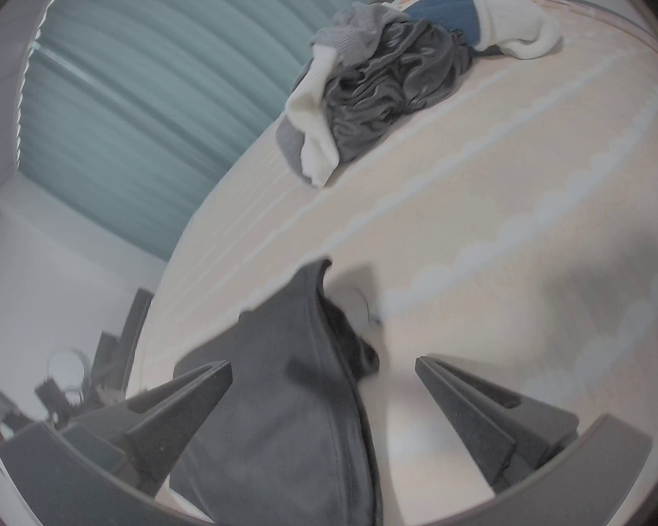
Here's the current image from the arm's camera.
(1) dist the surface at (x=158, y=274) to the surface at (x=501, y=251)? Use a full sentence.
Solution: The Euclidean distance from the surface at (x=158, y=274) to the surface at (x=501, y=251) measures 298.0 cm.
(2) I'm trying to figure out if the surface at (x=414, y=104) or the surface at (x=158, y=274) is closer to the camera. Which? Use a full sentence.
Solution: Between the surface at (x=414, y=104) and the surface at (x=158, y=274), the one more in the foreground is the surface at (x=414, y=104).
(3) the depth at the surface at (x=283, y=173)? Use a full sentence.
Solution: From the viewpoint of this photo, the surface at (x=283, y=173) is 35.5 cm away.
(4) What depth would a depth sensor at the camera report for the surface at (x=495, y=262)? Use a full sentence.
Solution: The camera's distance to the surface at (x=495, y=262) comes out to 9.1 cm.
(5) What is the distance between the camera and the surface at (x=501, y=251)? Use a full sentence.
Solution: In camera coordinates, the surface at (x=501, y=251) has a depth of 9.1 cm.
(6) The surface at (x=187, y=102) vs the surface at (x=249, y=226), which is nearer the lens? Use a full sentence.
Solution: Of the surface at (x=249, y=226) and the surface at (x=187, y=102), the one nearer the lens is the surface at (x=249, y=226).
